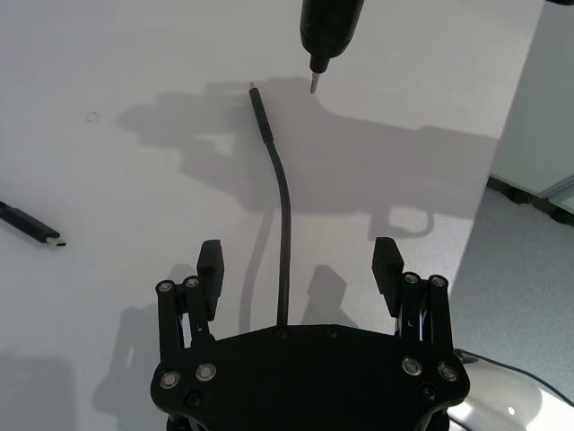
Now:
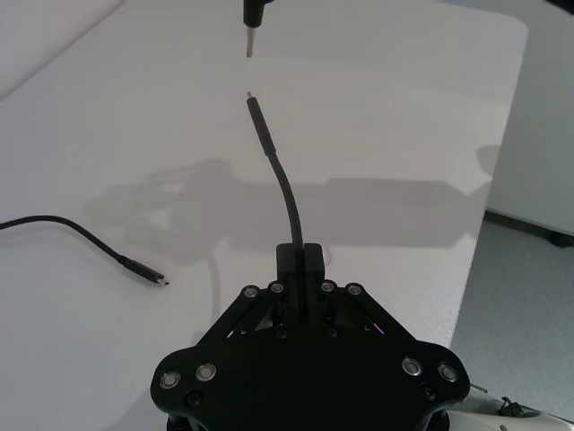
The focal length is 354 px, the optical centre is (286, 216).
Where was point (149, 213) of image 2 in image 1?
[45, 142]
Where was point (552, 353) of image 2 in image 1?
[492, 310]
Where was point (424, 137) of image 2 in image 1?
[424, 74]
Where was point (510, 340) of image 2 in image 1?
[457, 297]
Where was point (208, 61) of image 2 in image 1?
out of view
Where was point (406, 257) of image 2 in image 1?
[390, 227]
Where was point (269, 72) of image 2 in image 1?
out of view
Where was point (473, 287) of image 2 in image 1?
hidden
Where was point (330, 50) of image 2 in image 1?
out of view
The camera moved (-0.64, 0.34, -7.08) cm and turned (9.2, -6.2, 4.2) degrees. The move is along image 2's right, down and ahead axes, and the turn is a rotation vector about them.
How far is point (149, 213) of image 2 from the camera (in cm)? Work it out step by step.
Same point in image 1: (45, 142)
Lens distortion: small
Corrected for the turn = (45, 142) rotated by (-9.2, 6.2, -4.2) degrees = (98, 218)
Shift in x = 98 - 149 = -51 px
Pixels from centre = 98 - 286 = -188 px
Depth = (focal length * move right - pixels from centre * move ahead) / shift = (354 * (-0.64) - (-188) * (-7.08)) / (-51) = (-226.56 - 1331.04) / (-51) = -1557.6 / (-51) = 30.5 cm
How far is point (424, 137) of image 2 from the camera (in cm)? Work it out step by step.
Same point in image 1: (424, 74)
Lens distortion: small
Corrected for the turn = (424, 74) rotated by (-9.2, 6.2, -4.2) degrees = (453, 121)
Shift in x = 453 - 424 = 29 px
Pixels from centre = 453 - 286 = 167 px
Depth = (focal length * move right - pixels from centre * move ahead) / shift = (354 * (-0.64) - 167 * (-7.08)) / 29 = (-226.56 - (-1182.36)) / 29 = 955.8 / 29 = 33.0 cm
